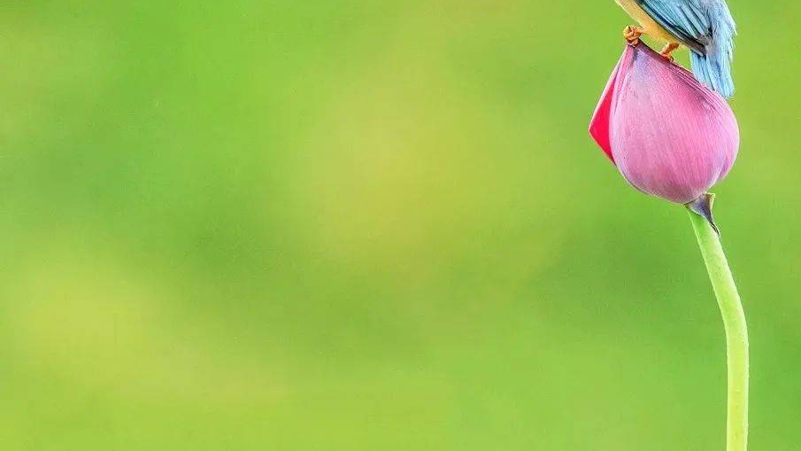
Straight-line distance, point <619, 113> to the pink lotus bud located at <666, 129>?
Approximately 21 mm.
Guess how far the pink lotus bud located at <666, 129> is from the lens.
Approximately 783 mm.
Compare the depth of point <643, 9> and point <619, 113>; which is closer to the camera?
Point <619, 113>.
